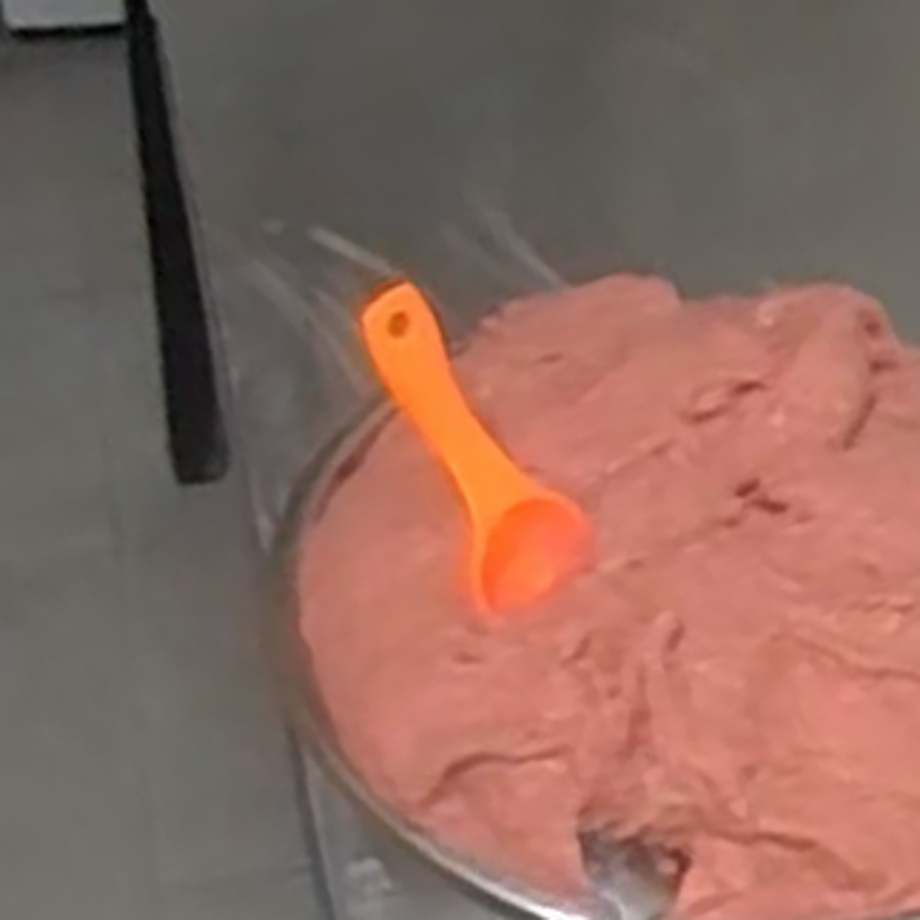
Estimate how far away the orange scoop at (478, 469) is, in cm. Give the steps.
Edges: (404, 279), (543, 598)
Actual size ~ 10.0 cm
Apparent size = sqrt((543 - 404)**2 + (598 - 279)**2) = 348 px
Focal length ~ 2030 px
Depth = focal length * actual size / apparent size = 2030 * 10.0 / 348 = 58.3 cm
